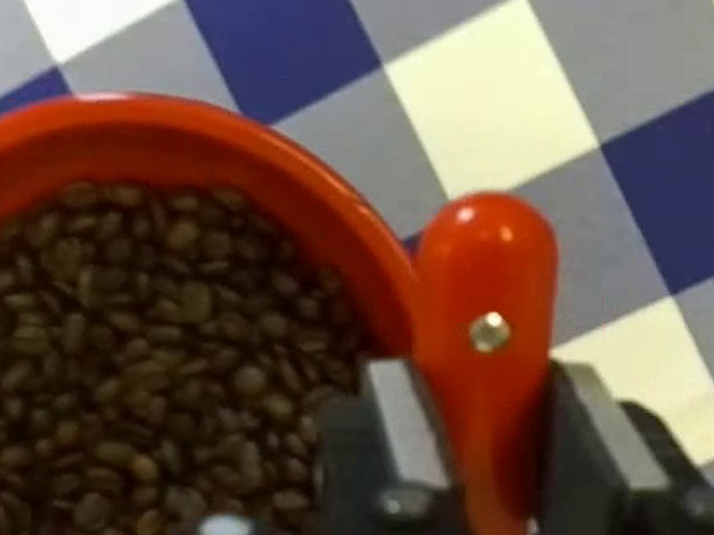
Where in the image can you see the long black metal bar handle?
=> The camera can't see the long black metal bar handle from here.
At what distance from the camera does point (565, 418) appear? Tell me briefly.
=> 0.155 meters.
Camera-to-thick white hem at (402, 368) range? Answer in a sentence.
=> This image doesn't seem to have a thick white hem in it.
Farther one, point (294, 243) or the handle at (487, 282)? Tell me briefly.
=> Point (294, 243) is the more distant one.
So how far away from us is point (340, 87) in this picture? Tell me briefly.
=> 0.347 meters, roughly.
